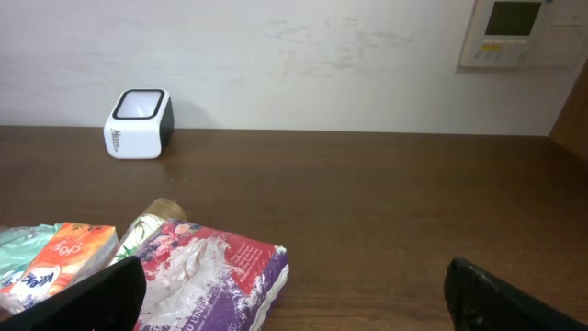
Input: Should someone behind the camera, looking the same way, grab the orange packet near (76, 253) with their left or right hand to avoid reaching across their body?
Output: left
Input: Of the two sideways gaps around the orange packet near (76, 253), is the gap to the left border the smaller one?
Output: yes
